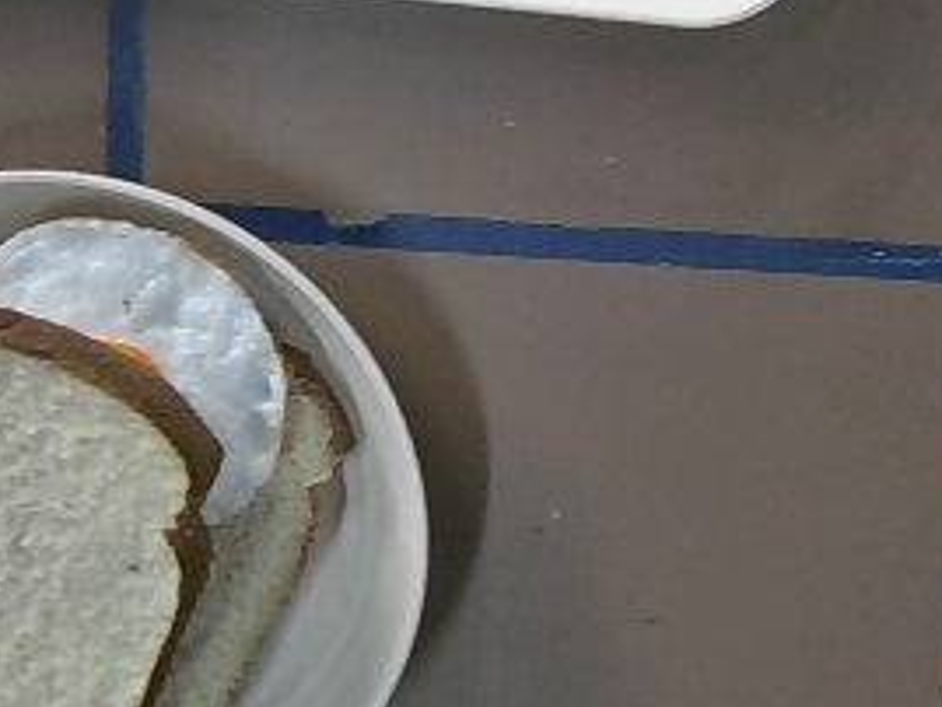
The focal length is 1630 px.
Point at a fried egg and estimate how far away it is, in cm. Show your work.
Position in the image: (134, 288)
Edge pixels: (34, 227), (277, 449)
Apparent size = sqrt((277 - 34)**2 + (449 - 227)**2) = 329 px
Actual size ~ 8.5 cm
Distance = focal length * actual size / apparent size = 1630 * 8.5 / 329 = 42.1 cm
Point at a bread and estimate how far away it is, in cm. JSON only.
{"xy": [5, 558], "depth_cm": 41.9}
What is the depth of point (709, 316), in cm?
44.3
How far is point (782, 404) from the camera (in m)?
0.45
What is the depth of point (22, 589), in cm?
42.1
